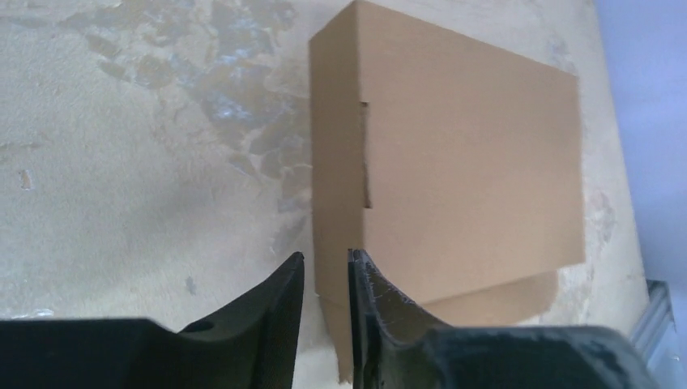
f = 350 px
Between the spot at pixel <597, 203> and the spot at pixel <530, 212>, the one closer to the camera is the spot at pixel <530, 212>.
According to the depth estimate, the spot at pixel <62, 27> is 172 mm from the camera.
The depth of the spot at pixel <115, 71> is 183 mm.
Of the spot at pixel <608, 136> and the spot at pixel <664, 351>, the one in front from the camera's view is the spot at pixel <608, 136>.
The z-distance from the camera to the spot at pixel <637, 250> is 571 mm.
